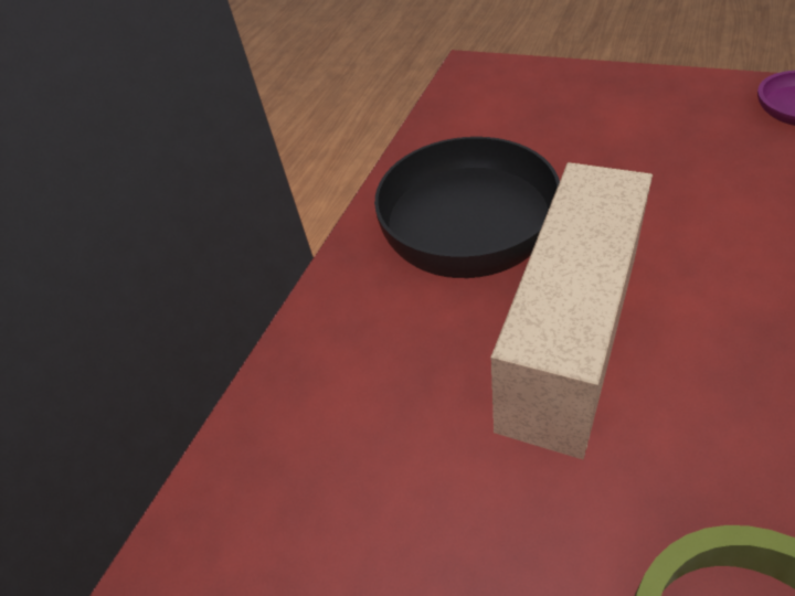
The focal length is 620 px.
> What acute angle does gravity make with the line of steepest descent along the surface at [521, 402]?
0 deg
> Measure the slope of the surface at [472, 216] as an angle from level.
0 deg
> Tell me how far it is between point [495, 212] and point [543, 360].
18 centimetres
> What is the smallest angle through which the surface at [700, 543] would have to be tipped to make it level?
0 deg
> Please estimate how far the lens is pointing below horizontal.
48 deg
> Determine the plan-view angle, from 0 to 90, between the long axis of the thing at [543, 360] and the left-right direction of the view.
67 deg
